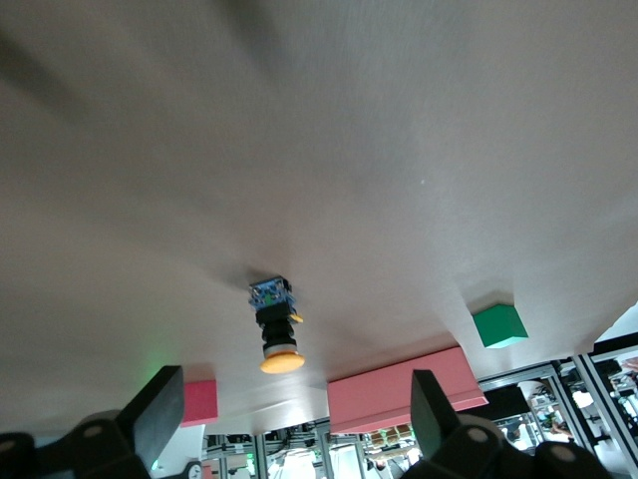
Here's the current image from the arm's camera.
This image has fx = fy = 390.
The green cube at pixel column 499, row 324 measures 6.3 cm across.
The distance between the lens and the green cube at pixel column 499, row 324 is 55.9 cm.
